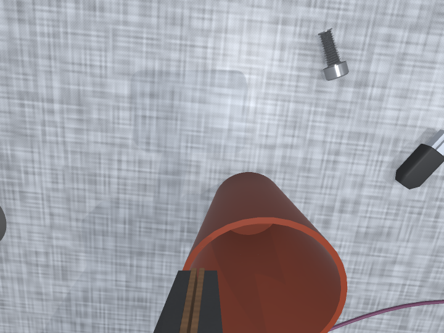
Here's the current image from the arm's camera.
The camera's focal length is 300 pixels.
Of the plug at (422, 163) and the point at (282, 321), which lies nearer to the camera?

point at (282, 321)

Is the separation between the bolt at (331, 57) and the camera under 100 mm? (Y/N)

N.

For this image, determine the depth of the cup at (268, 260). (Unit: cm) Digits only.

21.7

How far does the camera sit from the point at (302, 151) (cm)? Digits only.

23.4

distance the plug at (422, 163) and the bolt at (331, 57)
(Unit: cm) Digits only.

10.3

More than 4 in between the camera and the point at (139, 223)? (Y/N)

Y.

